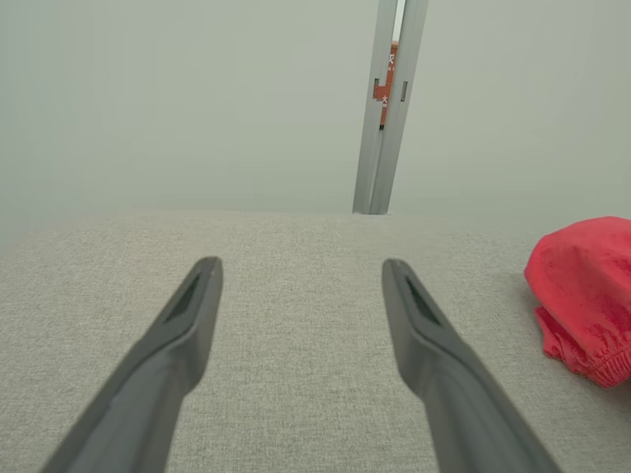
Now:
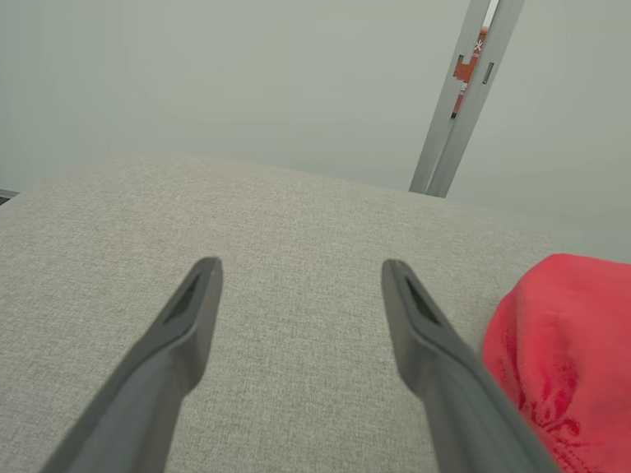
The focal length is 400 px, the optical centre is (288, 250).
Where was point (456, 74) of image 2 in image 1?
[375, 96]
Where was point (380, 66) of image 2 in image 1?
[303, 98]
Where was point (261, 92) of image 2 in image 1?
[193, 138]
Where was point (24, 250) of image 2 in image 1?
out of view
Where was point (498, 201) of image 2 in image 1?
[435, 206]
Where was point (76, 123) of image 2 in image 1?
[11, 194]
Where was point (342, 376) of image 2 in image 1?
[300, 414]
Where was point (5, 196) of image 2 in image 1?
out of view
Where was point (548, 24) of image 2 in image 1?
[448, 40]
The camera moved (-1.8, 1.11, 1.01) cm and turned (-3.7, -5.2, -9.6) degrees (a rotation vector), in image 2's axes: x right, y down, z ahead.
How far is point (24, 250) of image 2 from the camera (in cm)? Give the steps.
In image 1: out of view, so can't triangulate
Depth by eye ≈ 29.4 cm
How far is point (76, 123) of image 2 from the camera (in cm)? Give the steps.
In image 1: (11, 194)
Lens distortion: small
With the camera's turn undone = (11, 194) rotated by (3.7, 5.2, 9.6) degrees = (73, 130)
Parallax in y = 130 - 123 = 7 px, too small to triangulate
Depth by eye ≈ 79.1 cm
